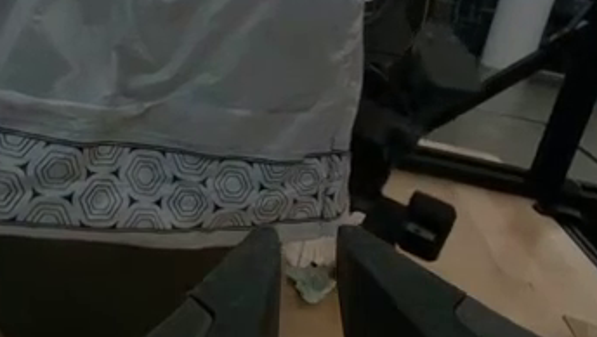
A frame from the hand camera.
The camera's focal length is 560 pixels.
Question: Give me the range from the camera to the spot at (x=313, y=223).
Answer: About 27.8 centimeters from the camera.

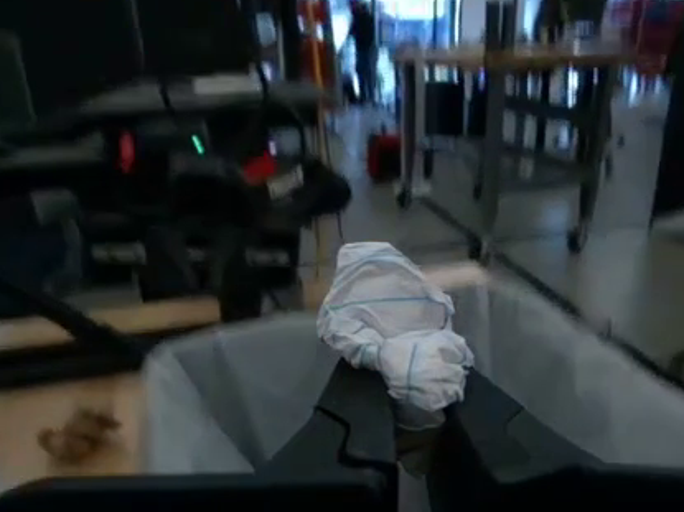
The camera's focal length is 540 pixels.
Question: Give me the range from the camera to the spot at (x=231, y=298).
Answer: About 64.4 centimeters from the camera.

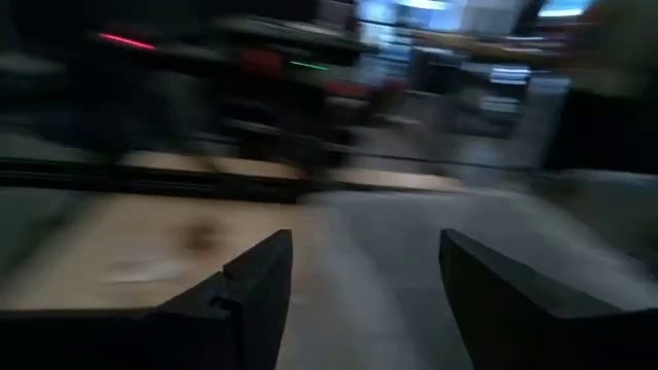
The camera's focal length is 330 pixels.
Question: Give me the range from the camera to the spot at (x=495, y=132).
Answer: About 293.7 centimeters from the camera.

